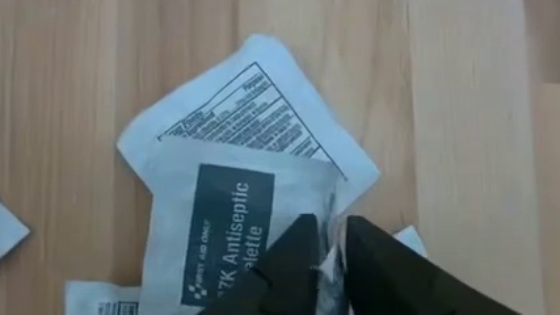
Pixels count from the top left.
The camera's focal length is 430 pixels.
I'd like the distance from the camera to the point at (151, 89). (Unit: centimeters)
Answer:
11.7 cm
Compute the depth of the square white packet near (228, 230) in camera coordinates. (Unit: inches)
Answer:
4.2 in
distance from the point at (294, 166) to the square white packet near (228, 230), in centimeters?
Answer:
2.5 cm
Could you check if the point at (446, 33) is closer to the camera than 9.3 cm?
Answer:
no
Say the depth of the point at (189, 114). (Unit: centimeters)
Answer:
11.3 cm
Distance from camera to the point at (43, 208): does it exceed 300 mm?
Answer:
no
